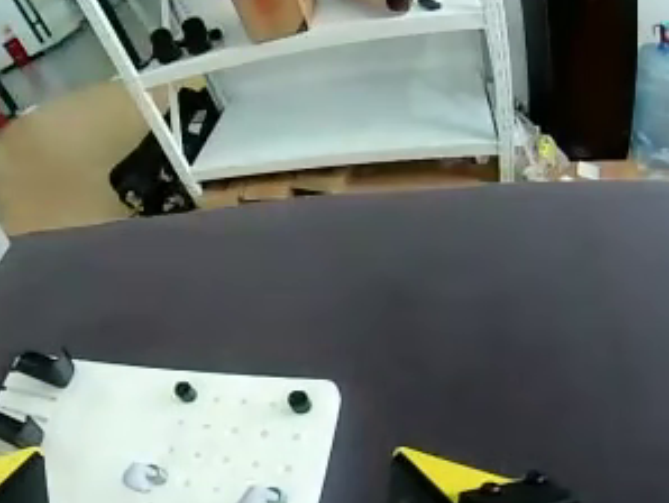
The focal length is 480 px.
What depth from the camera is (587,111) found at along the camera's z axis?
1.331 m

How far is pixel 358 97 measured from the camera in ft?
5.750

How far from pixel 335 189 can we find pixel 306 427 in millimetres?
1358

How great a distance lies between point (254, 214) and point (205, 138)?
1.507m

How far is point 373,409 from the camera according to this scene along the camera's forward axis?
27.4cm

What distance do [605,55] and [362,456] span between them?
56.00 inches

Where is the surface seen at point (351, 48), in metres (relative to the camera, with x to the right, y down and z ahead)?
(0.095, -0.795, 1.752)

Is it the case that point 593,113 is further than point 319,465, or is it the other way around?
point 593,113

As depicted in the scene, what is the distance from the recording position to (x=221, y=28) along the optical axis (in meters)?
1.472

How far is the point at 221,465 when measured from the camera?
0.851 feet

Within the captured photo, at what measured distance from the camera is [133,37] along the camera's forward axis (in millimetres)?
3060

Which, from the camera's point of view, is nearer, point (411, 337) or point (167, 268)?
point (411, 337)

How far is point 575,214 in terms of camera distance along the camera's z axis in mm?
347

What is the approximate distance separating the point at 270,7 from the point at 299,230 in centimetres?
101.2

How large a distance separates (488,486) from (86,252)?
18.78 inches

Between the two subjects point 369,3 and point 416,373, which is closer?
point 416,373

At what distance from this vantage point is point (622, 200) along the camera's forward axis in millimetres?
345

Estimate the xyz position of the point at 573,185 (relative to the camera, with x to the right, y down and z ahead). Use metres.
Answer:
(0.208, -0.059, 0.370)

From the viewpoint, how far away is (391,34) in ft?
3.927

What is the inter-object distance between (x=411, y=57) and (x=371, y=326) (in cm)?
165.8

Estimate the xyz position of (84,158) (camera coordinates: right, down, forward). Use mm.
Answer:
(-1366, -551, 2355)

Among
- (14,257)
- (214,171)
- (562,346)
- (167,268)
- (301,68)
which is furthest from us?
(301,68)

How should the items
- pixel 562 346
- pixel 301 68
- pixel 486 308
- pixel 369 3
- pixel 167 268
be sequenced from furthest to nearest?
1. pixel 301 68
2. pixel 369 3
3. pixel 167 268
4. pixel 486 308
5. pixel 562 346
